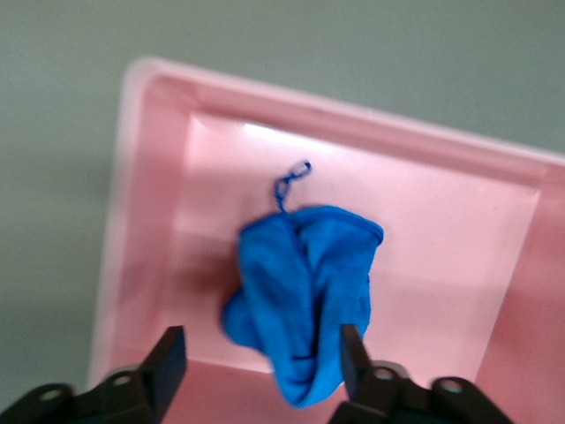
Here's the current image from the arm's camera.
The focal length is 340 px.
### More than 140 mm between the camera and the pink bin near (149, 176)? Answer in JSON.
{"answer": true}

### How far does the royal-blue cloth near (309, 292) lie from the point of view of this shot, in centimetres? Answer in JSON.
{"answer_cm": 25.4}

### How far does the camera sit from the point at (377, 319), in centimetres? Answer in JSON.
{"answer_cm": 30.5}

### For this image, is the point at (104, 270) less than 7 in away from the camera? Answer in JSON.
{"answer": false}

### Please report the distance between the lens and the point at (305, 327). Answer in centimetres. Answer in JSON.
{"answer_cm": 25.1}

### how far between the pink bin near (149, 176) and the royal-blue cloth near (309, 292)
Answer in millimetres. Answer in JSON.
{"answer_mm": 138}

